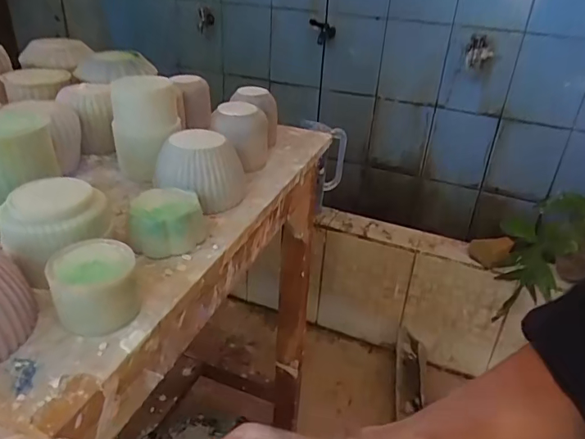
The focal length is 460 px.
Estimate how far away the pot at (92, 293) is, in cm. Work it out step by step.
Opposite edges: (92, 239), (92, 336)
Real size ≈ 7.9 cm
Apparent size = 336 - 239 = 97 px
Distance = focal length * real size / apparent size = 460 * 7.9 / 97 = 37.5 cm
